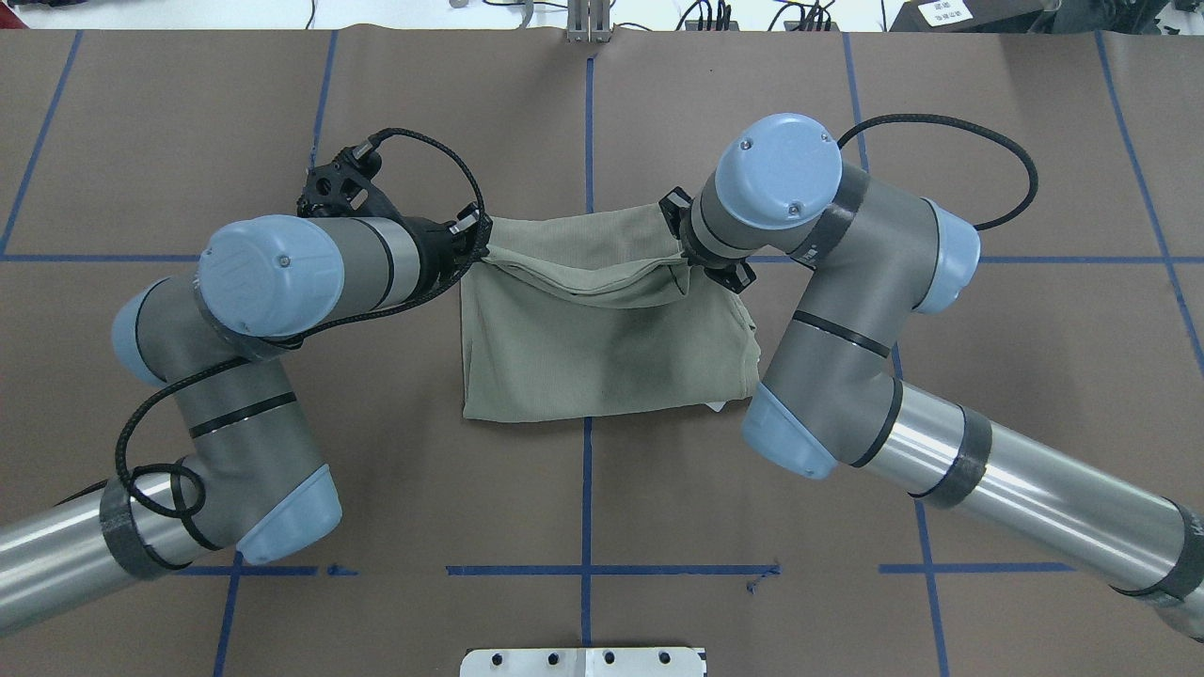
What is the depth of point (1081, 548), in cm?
46.2
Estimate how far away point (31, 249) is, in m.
0.892
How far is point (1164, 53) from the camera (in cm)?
103.1
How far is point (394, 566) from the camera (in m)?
0.758
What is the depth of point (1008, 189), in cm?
94.2
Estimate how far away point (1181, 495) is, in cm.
79.5
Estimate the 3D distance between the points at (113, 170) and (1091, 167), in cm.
141.0
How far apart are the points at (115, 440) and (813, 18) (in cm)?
121.7
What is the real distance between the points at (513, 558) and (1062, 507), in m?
0.540
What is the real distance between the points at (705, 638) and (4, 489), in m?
0.835
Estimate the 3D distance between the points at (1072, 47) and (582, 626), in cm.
112.9
